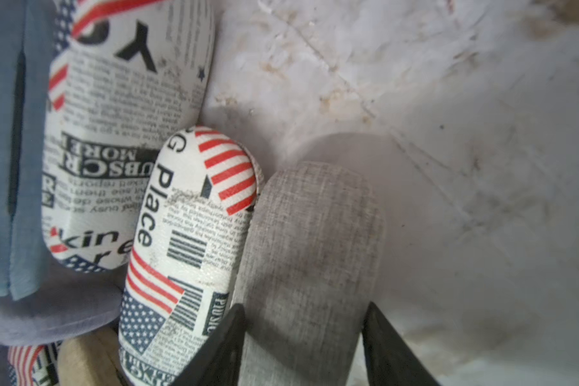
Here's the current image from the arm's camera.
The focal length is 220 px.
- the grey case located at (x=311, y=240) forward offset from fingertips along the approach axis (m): 0.008
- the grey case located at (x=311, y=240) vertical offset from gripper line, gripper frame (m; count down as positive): -0.032
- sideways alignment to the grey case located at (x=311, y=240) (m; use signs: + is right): 0.002
